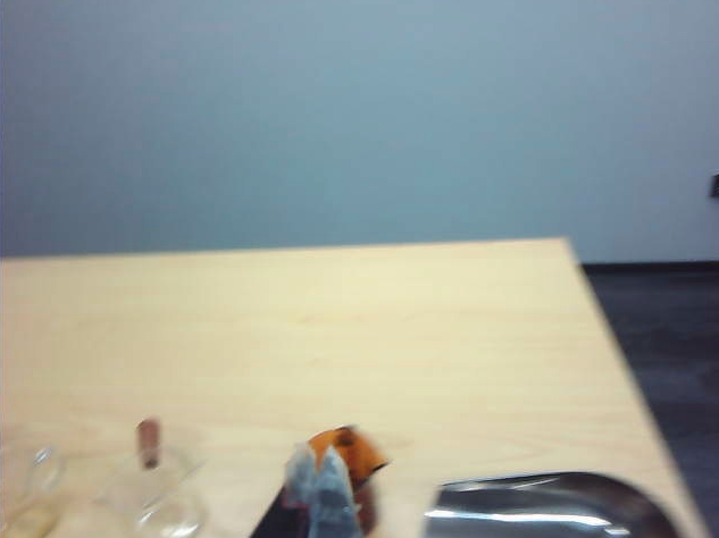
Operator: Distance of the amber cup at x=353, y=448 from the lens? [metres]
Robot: About 0.399 metres from the camera.
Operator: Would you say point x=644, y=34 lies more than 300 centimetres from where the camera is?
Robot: No.
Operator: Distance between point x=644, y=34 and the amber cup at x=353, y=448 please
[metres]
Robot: Estimated: 1.682 metres.
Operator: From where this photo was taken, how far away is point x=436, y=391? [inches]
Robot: The camera is 20.4 inches from point x=436, y=391.
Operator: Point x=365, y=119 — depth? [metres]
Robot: The depth is 1.748 metres.
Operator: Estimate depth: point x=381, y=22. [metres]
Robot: Approximately 1.602 metres.
